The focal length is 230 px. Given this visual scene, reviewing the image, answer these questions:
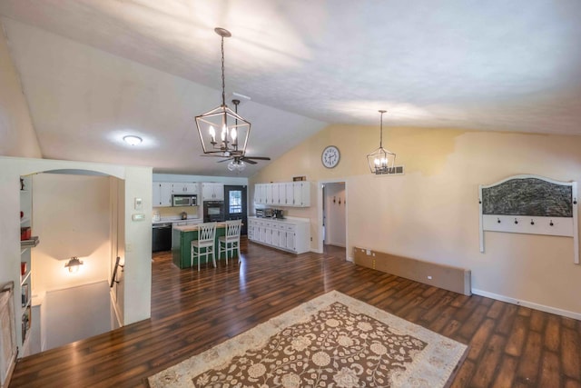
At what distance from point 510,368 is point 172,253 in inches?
268

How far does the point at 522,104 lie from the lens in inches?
80.8

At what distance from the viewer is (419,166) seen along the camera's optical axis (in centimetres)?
460

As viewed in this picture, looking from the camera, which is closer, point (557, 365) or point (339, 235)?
point (557, 365)

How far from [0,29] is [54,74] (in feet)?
2.65

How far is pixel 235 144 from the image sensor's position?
223 centimetres

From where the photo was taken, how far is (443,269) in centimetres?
414

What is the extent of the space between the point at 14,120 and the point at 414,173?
6.50m

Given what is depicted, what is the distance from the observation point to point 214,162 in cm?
708

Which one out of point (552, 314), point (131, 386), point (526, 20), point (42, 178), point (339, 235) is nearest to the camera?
point (526, 20)

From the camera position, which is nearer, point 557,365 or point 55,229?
point 557,365

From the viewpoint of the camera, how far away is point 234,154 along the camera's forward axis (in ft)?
7.54

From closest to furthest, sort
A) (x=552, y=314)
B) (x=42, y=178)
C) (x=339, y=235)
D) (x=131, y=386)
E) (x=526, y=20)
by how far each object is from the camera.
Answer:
(x=526, y=20)
(x=131, y=386)
(x=552, y=314)
(x=42, y=178)
(x=339, y=235)

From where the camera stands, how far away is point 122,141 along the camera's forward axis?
17.0 ft

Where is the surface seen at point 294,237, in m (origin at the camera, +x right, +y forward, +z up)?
(0.12, 6.55, -1.23)

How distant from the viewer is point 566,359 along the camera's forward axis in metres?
2.40

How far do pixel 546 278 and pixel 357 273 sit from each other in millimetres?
2837

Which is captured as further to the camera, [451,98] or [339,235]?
[339,235]

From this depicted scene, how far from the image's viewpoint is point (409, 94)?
96.3 inches

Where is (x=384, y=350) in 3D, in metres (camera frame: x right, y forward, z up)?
(1.04, 2.56, -1.73)

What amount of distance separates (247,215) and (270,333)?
6.86 m

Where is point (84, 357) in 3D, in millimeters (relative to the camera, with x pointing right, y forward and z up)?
(-2204, 2482, -1751)

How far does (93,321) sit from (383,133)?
7.11 metres
